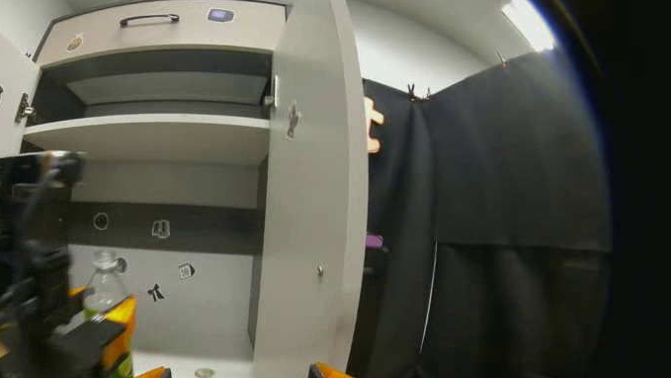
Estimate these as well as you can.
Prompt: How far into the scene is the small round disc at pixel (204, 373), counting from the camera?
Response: ~38cm

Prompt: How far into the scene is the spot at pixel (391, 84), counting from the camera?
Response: ~135cm

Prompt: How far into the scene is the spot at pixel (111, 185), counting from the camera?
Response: ~60cm

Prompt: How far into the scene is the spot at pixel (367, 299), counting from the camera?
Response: ~106cm

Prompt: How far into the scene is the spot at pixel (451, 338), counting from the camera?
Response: ~102cm

